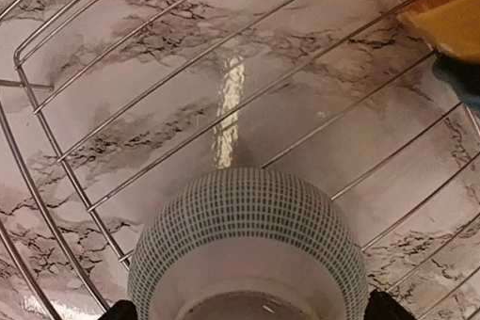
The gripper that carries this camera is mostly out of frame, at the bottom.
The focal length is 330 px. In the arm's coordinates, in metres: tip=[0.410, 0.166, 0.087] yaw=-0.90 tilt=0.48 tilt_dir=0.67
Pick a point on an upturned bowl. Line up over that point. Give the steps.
Upturned bowl: pixel (248, 242)
Going straight down, the gripper lands at: (248, 318)
Offset right in the image ≈ 0.000 m
Offset up in the image ≈ 0.024 m
Image right, in the arm's axes = (cos(yaw), sin(yaw)) = (cos(-0.90), sin(-0.90)) = (0.622, -0.783)
Image up, in the arm's axes = (-sin(yaw), cos(yaw)) = (0.783, 0.622)
Move = offset right × image right + offset up × image up = 0.000 × (0.622, -0.783) + 0.024 × (0.783, 0.622) = (0.019, 0.015) m
Goal = tip + move = (0.410, 0.166) + (0.019, 0.015) = (0.429, 0.181) m
Length of the move = √(0.019² + 0.015²) = 0.024 m
Lined up before the move (within 0.02 m)? 0.024 ≥ 0.02, so no
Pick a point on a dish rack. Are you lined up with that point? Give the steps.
Dish rack: pixel (8, 81)
Going straight down, the gripper lands at: (248, 318)
Offset right in the image ≈ -0.156 m
Offset up in the image ≈ 0.103 m
Image right, in the arm's axes = (cos(yaw), sin(yaw)) = (cos(-0.90), sin(-0.90)) = (0.622, -0.783)
Image up, in the arm's axes = (-sin(yaw), cos(yaw)) = (0.783, 0.622)
Move = offset right × image right + offset up × image up = -0.156 × (0.622, -0.783) + 0.103 × (0.783, 0.622) = (-0.016, 0.186) m
Goal = tip + move = (0.410, 0.166) + (-0.016, 0.186) = (0.394, 0.352) m
Length of the move = √((-0.016)² + 0.186²) = 0.187 m
Lined up (within 0.02 m)? 0.187 ≥ 0.02, so no
